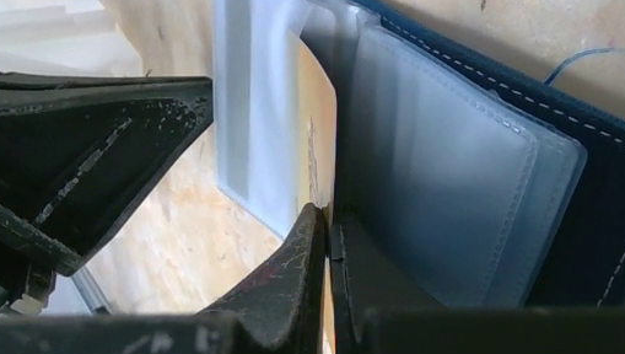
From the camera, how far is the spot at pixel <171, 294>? Relative to the camera, the spot at pixel <171, 294> sits at a depth of 0.383 m.
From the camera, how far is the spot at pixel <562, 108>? Relative to the camera, the spot at pixel <562, 108> sits at a depth of 0.098 m.
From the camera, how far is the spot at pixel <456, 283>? Relative to the camera, the spot at pixel <456, 283> sits at a depth of 0.129 m.
